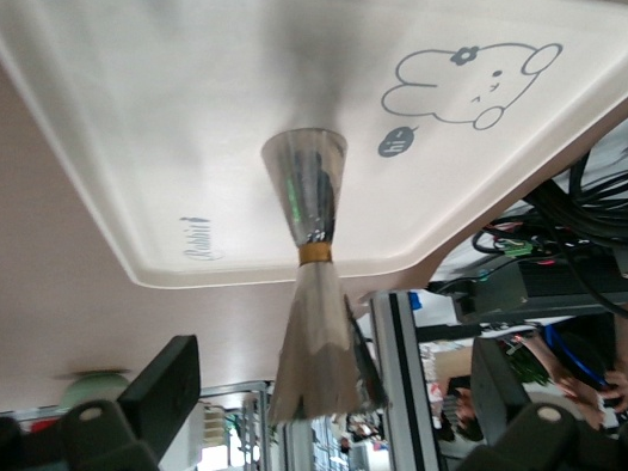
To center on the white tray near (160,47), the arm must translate left.
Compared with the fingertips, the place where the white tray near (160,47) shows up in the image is higher.
